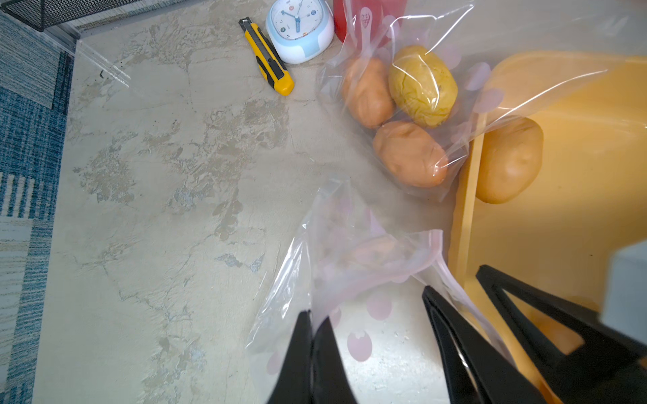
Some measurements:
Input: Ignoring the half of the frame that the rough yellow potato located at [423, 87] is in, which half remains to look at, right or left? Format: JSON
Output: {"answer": "left"}
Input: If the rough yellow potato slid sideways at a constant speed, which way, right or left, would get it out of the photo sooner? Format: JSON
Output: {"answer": "right"}
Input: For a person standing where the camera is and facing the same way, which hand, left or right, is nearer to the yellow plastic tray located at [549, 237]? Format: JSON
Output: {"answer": "right"}
